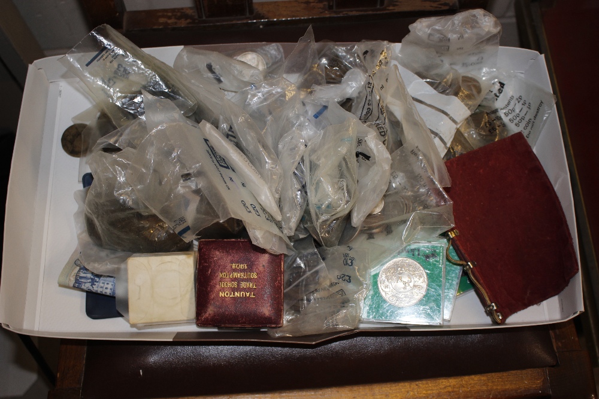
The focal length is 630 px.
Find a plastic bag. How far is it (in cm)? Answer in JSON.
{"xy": [193, 180], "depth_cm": 46.2}
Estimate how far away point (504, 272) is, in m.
0.49
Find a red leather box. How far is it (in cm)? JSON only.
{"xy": [238, 285], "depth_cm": 47.1}
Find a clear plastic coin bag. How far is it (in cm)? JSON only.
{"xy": [124, 75], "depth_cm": 49.9}
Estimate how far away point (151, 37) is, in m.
0.58
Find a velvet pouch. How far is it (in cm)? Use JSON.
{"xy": [510, 226], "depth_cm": 50.2}
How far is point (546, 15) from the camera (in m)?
0.66
